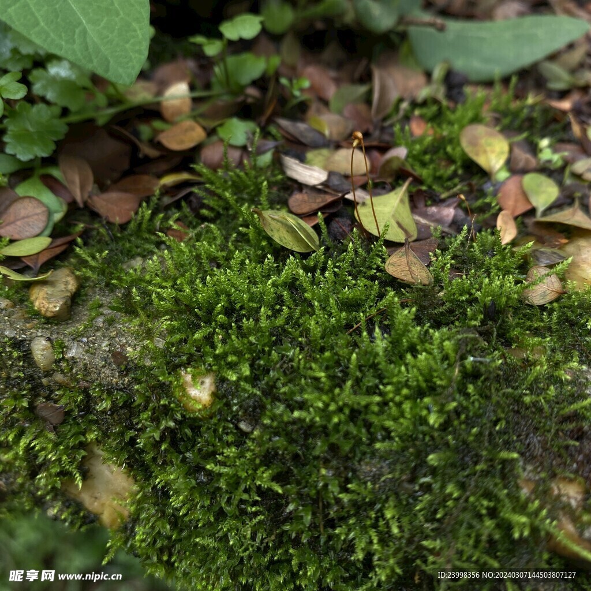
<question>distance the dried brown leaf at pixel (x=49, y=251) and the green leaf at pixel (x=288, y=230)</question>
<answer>67mm</answer>
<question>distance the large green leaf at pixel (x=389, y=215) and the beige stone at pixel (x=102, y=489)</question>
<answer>107mm</answer>
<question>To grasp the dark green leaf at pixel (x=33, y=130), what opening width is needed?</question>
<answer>19mm</answer>
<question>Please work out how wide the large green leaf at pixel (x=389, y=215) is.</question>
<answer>17mm</answer>
